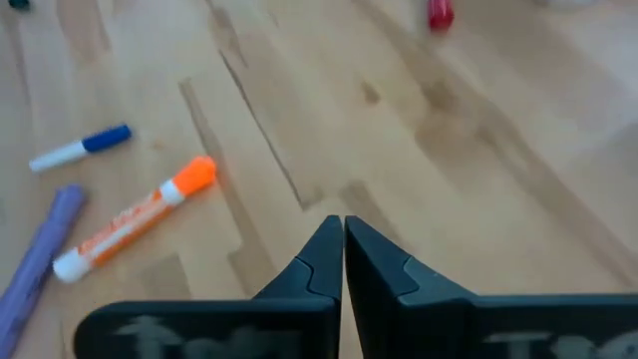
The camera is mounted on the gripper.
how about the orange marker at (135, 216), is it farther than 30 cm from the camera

No

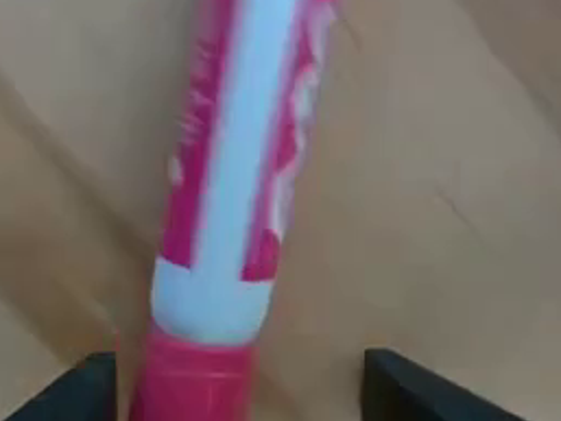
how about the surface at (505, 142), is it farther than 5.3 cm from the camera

Yes

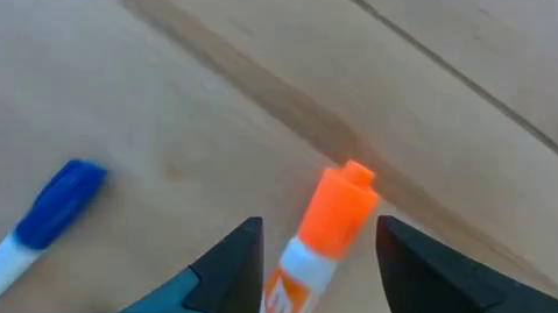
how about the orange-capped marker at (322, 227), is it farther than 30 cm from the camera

No

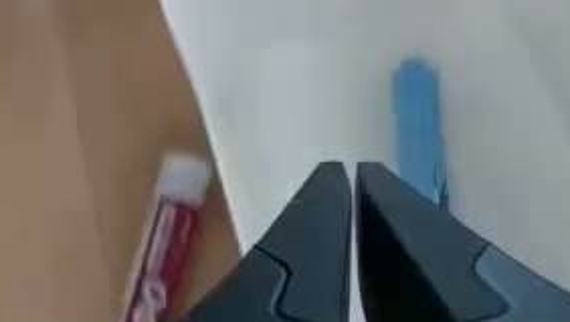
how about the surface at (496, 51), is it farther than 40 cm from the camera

No

